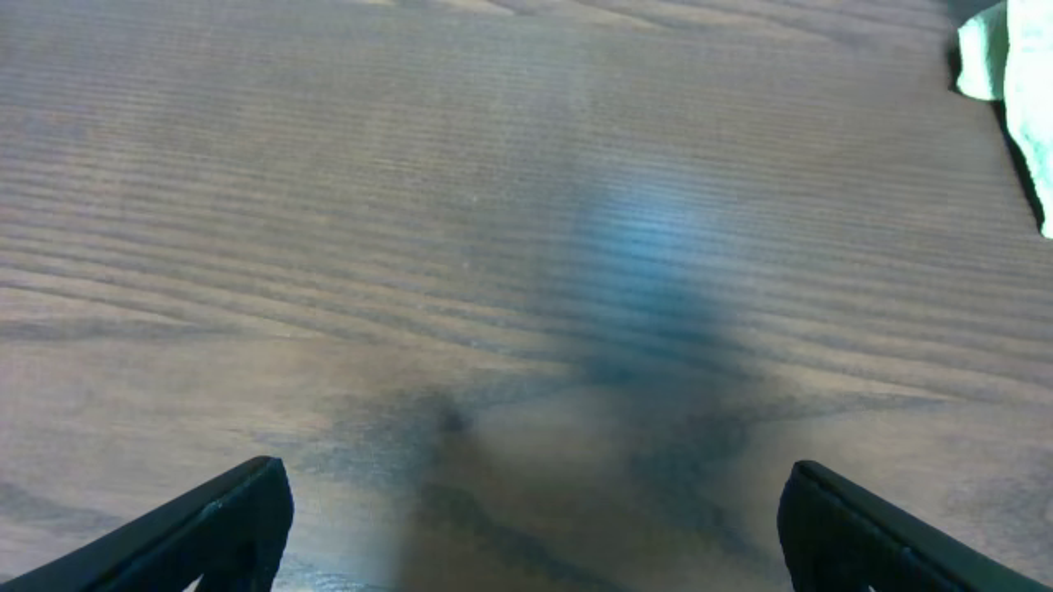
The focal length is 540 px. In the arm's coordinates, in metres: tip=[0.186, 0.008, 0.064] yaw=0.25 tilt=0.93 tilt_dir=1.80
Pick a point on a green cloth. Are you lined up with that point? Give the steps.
Green cloth: pixel (1007, 35)
Spot straight below the gripper: (518, 520)
Error right in the image ≈ 0.219 m
Error up in the image ≈ 0.204 m
Image right, in the arm's axes = (cos(yaw), sin(yaw)) = (cos(0.25), sin(0.25)) = (0.969, 0.247)
Image up, in the arm's axes = (-sin(yaw), cos(yaw)) = (-0.247, 0.969)
Move = error right × image right + error up × image up = 0.219 × (0.969, 0.247) + 0.204 × (-0.247, 0.969) = (0.162, 0.252) m
New position = tip + move = (0.186, 0.008) + (0.162, 0.252) = (0.348, 0.260) m
Distance to move = √(0.162² + 0.252²) = 0.300 m
Lined up (within 0.02 m)? 0.300 ≥ 0.02, so no
